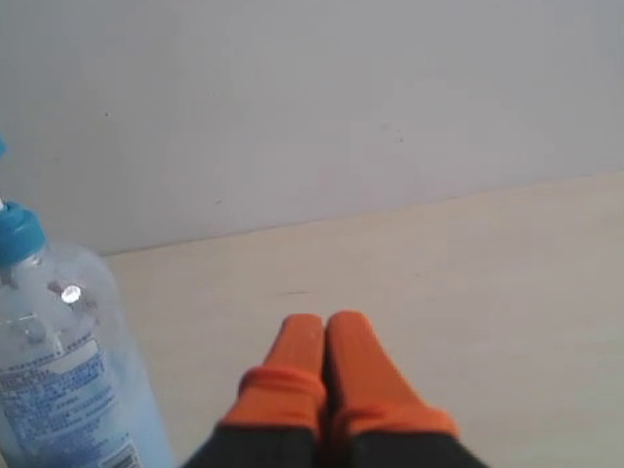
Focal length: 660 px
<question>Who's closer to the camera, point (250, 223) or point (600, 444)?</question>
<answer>point (600, 444)</answer>
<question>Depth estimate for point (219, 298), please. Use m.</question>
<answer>0.640 metres</answer>
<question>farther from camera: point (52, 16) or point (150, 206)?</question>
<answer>point (150, 206)</answer>
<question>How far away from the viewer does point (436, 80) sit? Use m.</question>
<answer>0.670 metres</answer>
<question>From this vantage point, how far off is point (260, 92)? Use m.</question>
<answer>0.671 metres</answer>
